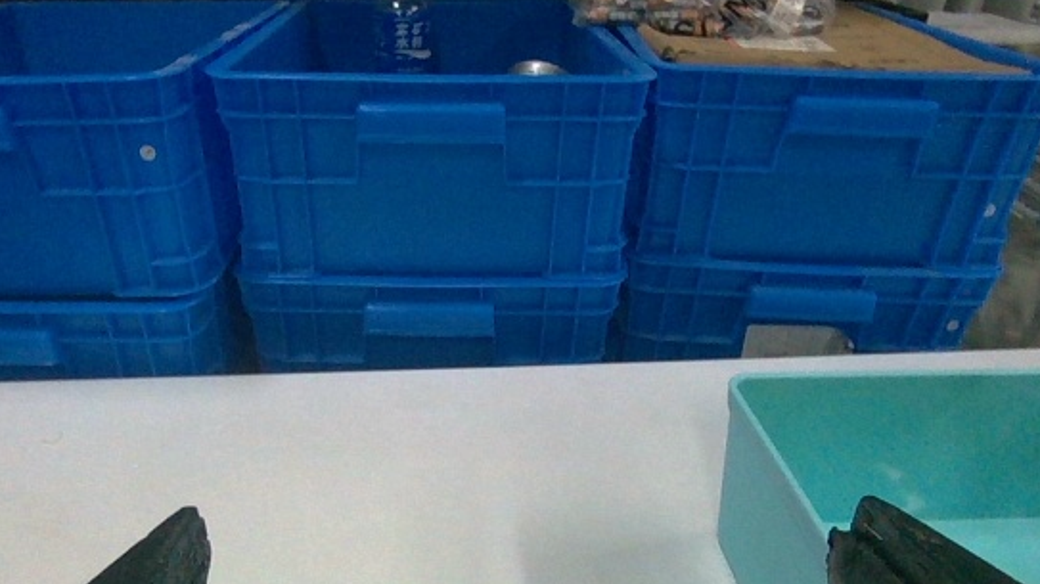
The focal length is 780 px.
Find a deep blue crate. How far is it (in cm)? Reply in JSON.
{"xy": [472, 169], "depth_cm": 56.3}
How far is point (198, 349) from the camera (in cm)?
58.8
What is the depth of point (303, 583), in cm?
41.0
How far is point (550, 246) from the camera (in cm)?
59.9
